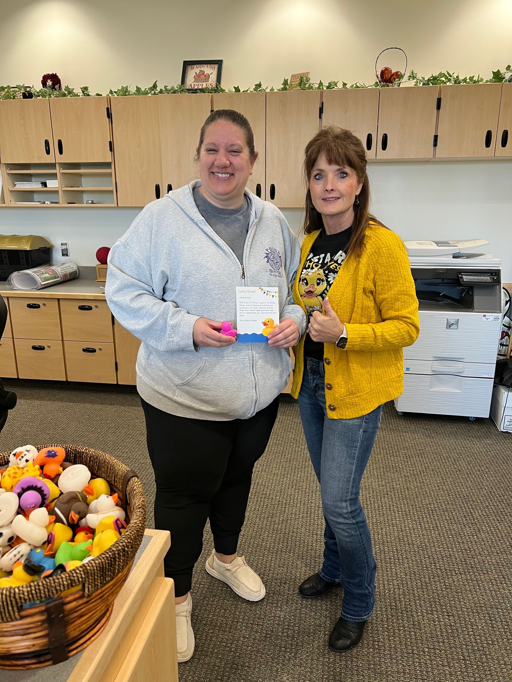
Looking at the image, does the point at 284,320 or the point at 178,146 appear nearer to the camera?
the point at 284,320

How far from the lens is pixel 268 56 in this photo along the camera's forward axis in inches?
143

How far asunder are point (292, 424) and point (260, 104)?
2220 mm

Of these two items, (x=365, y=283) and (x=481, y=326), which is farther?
(x=481, y=326)

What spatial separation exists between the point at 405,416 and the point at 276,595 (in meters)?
1.89

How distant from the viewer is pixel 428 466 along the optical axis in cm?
276

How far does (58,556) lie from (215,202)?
3.53 feet

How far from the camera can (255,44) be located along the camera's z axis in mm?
3625

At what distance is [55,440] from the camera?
3.02 m

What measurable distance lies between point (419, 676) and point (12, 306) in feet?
11.2

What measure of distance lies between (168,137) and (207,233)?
96.4 inches

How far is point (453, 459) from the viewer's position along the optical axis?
9.30 feet

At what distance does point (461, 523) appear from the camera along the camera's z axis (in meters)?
2.26

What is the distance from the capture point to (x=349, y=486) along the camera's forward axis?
144 centimetres

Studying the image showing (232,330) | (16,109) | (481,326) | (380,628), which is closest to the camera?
(232,330)

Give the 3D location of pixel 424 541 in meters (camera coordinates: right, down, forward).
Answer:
(0.74, 0.88, 2.14)

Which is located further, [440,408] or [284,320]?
[440,408]

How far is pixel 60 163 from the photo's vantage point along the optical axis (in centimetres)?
379

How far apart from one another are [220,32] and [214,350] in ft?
10.6

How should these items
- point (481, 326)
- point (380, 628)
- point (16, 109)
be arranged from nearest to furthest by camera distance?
point (380, 628) < point (481, 326) < point (16, 109)

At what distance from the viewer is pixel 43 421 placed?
3.30 meters

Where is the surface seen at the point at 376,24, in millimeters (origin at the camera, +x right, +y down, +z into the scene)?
(852, -2249, 3471)

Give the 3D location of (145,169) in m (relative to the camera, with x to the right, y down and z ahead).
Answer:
(-0.82, -1.27, 3.63)
